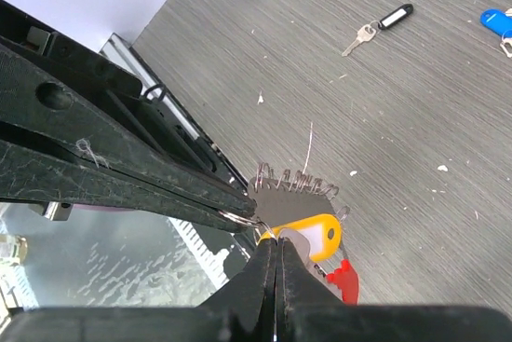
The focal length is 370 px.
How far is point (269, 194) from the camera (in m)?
0.169
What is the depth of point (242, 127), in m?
0.559
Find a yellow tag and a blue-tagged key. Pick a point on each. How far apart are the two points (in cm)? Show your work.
Yellow tag: pixel (322, 231), depth ≈ 18.5 cm
Blue-tagged key: pixel (494, 20), depth ≈ 42.3 cm
Offset in the image plane ≈ 32.3 cm
Depth offset = 42.3 - 18.5 = 23.8 cm
Straight-line distance = sqrt(offset in the image plane^2 + depth offset^2) = sqrt(32.3^2 + 23.8^2) = 40.1 cm
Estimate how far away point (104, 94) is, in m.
0.156
